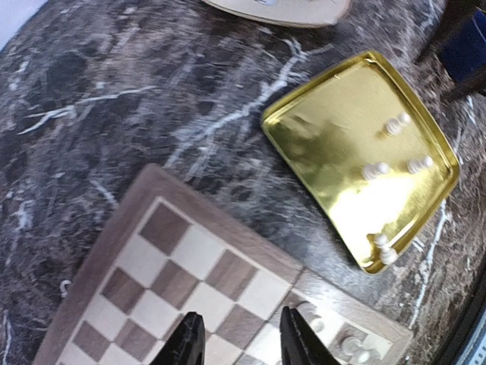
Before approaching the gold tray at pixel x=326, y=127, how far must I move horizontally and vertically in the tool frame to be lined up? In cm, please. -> Right 8.0 centimeters and up 4.2 centimeters
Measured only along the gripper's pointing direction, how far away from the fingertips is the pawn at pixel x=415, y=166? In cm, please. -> ~14.2 centimeters
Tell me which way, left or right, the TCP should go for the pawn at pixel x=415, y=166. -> Right
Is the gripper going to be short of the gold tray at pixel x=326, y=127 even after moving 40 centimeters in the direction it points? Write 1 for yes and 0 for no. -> 0
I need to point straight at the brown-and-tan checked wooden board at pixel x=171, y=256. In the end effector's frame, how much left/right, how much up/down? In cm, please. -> Left 5.1 centimeters and down 3.7 centimeters
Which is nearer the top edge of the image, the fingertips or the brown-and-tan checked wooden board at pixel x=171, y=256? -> The brown-and-tan checked wooden board at pixel x=171, y=256
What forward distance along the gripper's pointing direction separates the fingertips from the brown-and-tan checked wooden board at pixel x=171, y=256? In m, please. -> ~0.083 meters
